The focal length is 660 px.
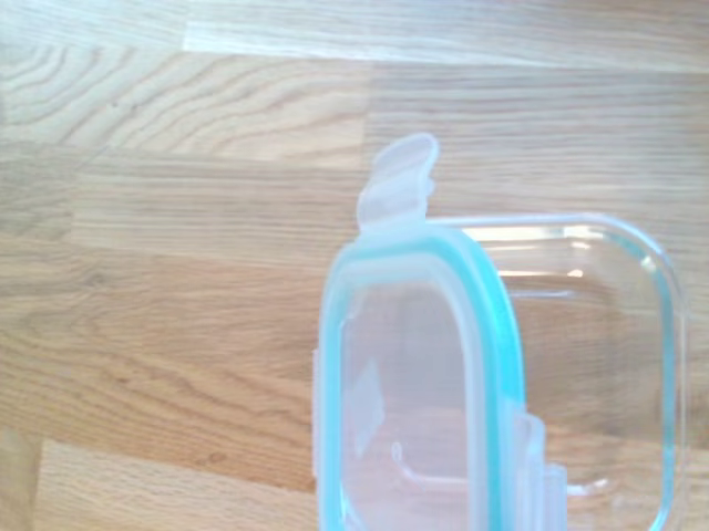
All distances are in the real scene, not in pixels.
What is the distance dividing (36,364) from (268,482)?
5.52 inches

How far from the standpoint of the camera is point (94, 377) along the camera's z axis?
0.343m

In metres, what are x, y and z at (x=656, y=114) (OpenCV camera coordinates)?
(0.124, -0.066, 0.285)

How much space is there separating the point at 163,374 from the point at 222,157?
0.369 feet

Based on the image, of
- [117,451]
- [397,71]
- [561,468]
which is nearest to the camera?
[561,468]

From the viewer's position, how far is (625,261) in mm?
285

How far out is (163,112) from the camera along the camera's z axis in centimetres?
33.9

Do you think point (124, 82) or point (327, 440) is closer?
point (327, 440)

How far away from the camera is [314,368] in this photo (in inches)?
12.46

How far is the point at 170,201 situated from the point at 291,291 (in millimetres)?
79

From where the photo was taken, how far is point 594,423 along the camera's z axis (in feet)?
0.938

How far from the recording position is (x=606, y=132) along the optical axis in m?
0.289

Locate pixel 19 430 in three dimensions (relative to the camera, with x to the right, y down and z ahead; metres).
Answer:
(-0.181, 0.085, 0.353)

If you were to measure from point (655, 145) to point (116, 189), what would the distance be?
0.258 metres

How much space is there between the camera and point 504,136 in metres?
0.299

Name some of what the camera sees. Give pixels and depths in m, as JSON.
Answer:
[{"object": "container", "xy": [619, 365], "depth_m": 0.285}]

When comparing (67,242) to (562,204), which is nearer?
(562,204)

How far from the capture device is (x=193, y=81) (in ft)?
1.101
